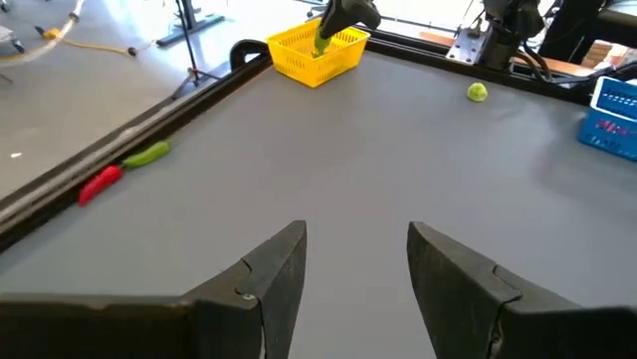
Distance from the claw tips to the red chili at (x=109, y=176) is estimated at 13.5 inches.
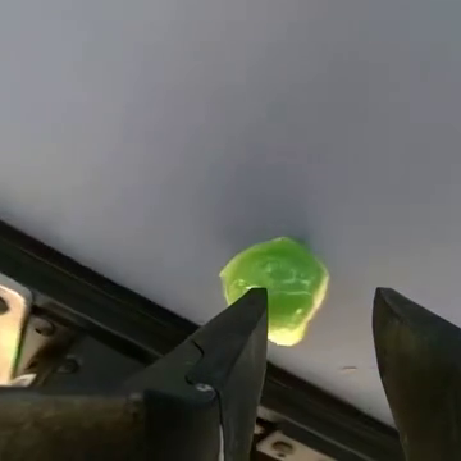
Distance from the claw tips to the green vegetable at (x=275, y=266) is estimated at 0.8 inches.
